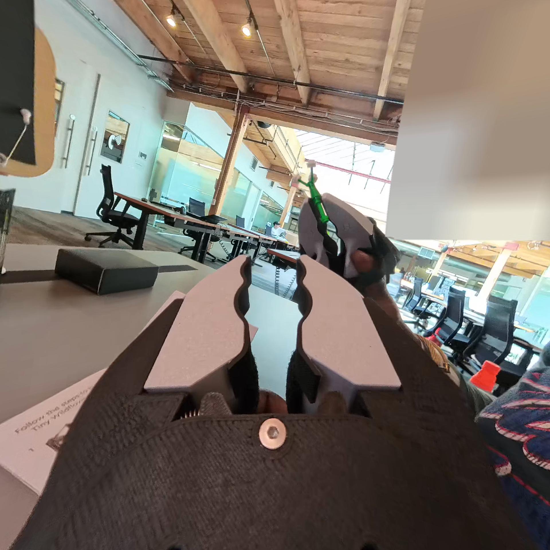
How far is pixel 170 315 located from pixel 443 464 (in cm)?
8.6

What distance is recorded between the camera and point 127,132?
4.496 m

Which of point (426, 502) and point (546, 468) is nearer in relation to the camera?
point (426, 502)

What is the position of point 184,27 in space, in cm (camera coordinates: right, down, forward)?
(-141.1, -388.3, 361.4)

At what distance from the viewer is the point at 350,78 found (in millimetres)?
3401

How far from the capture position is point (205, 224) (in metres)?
2.718

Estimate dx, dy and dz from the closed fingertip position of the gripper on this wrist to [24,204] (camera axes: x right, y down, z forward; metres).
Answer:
(-3.815, -1.066, 3.371)

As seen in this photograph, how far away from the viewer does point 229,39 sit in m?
3.482

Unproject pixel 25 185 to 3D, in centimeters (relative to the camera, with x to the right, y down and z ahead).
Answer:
(-373.4, -134.2, 344.7)

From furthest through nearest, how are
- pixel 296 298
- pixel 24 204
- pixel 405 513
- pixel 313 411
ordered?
pixel 24 204
pixel 296 298
pixel 313 411
pixel 405 513

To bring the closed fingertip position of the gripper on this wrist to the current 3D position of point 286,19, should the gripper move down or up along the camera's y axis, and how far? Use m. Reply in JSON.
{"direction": "up", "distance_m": 2.895}

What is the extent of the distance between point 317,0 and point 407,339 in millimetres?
3934

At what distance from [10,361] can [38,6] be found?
5262 millimetres

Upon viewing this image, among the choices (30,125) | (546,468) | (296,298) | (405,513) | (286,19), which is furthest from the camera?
(286,19)

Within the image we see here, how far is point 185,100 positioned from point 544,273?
8083 millimetres

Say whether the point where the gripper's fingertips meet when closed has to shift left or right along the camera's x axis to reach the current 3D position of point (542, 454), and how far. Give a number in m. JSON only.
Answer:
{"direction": "right", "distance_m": 0.191}

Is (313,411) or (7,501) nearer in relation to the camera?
(313,411)

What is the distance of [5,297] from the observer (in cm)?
29.4

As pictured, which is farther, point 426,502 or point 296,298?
point 296,298

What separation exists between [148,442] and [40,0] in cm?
545.9

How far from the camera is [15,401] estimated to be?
7.06 inches

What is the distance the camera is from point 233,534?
37 millimetres

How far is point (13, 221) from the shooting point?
2768mm

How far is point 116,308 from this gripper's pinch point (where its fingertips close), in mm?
333

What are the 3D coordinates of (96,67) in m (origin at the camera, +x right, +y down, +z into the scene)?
(-2.859, -3.328, 3.706)

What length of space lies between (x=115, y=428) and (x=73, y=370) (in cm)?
23.9

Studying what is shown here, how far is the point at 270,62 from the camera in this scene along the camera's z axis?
145.02 inches
